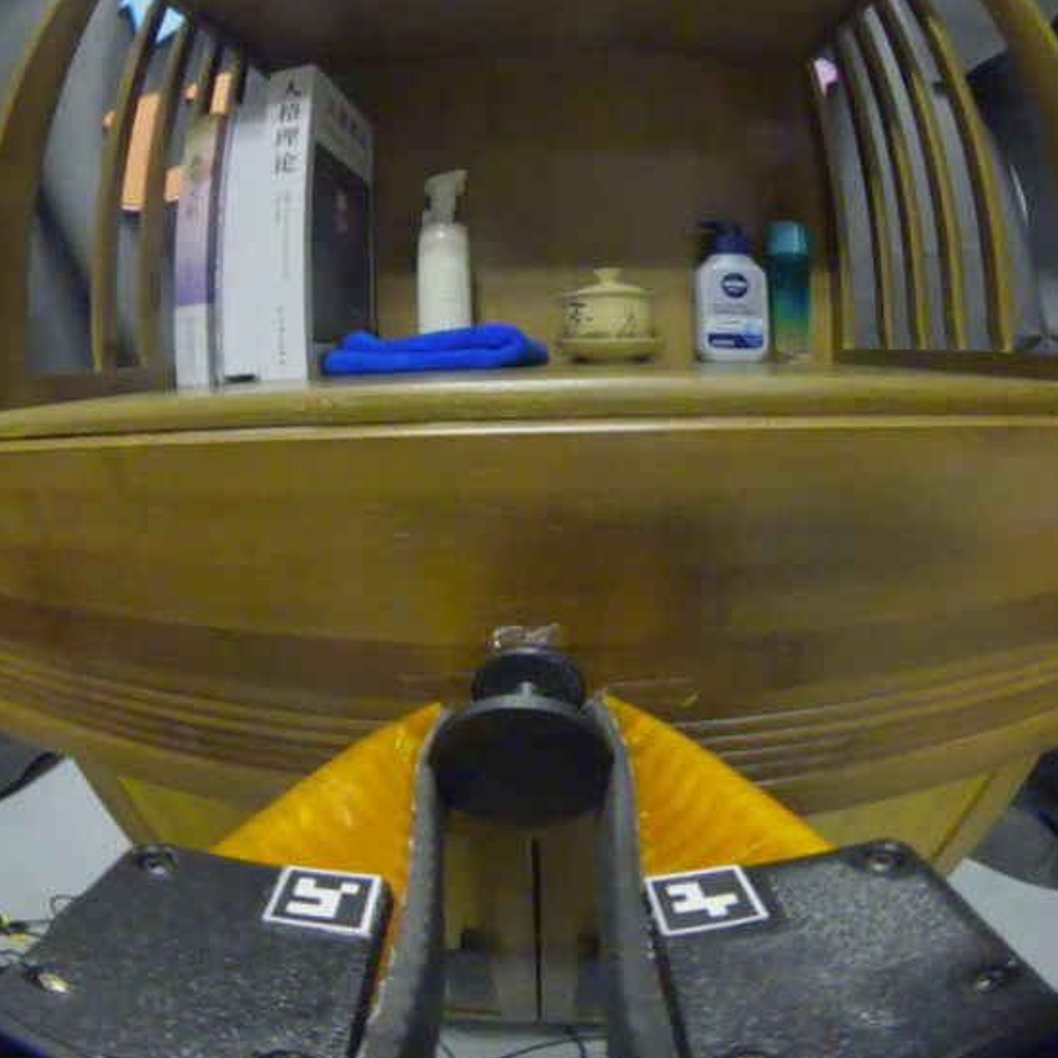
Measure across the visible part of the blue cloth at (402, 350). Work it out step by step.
True span: about 14.5 cm
Endpoints: (324, 355), (539, 344)
Span in the image = sqrt((539 - 324)^2 + (355 - 344)^2) = 215 px
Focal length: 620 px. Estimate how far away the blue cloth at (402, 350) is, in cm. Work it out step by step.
Distance = focal length * true span / span in the image = 620 * 14.5 / 215 = 41.8 cm
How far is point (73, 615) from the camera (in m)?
0.152
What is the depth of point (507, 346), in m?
0.388
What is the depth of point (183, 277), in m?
0.368
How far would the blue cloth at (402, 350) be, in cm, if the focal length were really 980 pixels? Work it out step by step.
Distance = focal length * true span / span in the image = 980 * 14.5 / 215 = 66.1 cm
